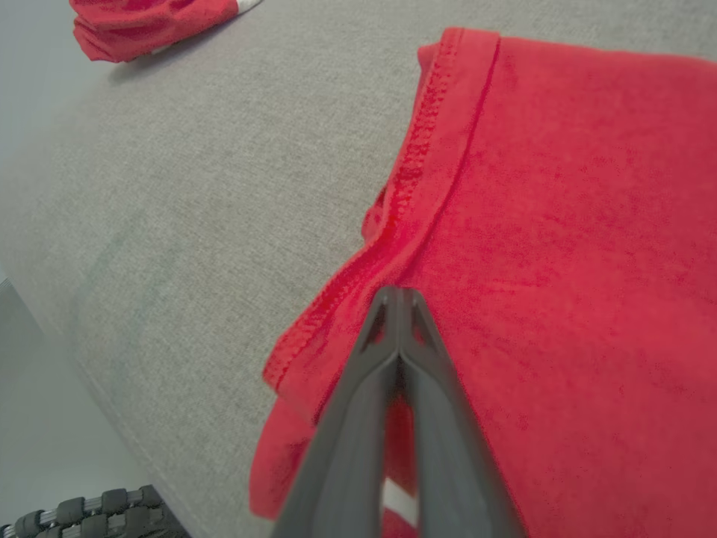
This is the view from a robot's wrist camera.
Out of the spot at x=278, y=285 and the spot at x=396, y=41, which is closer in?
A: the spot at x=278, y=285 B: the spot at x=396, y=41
A: the spot at x=278, y=285
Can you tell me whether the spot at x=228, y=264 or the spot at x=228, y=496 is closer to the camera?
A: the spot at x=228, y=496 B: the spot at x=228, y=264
A: the spot at x=228, y=496
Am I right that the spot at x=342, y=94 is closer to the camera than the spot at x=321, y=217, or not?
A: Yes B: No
B: No
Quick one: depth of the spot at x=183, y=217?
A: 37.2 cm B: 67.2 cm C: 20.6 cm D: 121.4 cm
C: 20.6 cm
